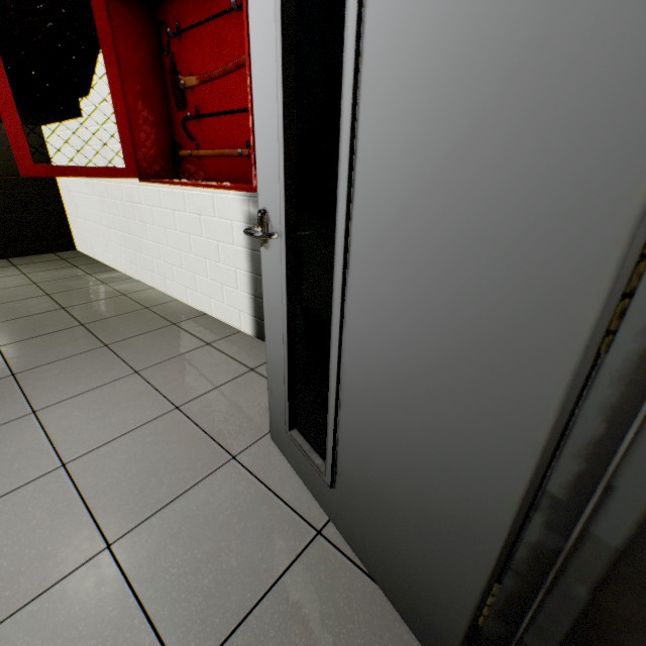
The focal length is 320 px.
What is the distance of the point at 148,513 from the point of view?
1.19 metres

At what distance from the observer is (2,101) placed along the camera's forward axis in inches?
70.9

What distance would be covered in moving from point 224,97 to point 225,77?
0.32 feet

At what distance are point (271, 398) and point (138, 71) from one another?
7.47 ft

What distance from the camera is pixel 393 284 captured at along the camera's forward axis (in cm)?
67

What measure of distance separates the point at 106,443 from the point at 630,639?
1784 millimetres

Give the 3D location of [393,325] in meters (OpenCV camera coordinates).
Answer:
(0.15, 0.01, 0.69)

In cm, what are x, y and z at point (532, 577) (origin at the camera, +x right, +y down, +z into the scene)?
(41, 50, 64)

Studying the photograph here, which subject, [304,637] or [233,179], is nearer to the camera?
[304,637]

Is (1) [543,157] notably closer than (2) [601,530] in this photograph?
Yes

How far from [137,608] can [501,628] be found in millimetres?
969

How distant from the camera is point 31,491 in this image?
126 cm

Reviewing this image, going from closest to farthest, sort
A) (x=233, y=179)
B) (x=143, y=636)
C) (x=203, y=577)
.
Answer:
(x=143, y=636) < (x=203, y=577) < (x=233, y=179)

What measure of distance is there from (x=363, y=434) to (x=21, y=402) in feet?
6.31

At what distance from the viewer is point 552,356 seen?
17.6 inches

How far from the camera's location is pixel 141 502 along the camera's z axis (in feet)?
4.03

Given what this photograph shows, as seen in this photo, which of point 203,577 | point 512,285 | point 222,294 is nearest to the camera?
point 512,285

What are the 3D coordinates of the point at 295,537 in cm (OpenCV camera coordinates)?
(-10, 75, 113)

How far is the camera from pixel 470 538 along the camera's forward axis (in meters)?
0.64

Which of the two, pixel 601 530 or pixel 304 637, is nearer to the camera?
pixel 601 530

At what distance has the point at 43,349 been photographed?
2221 mm

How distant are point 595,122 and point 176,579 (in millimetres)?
1422

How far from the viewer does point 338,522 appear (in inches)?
44.1
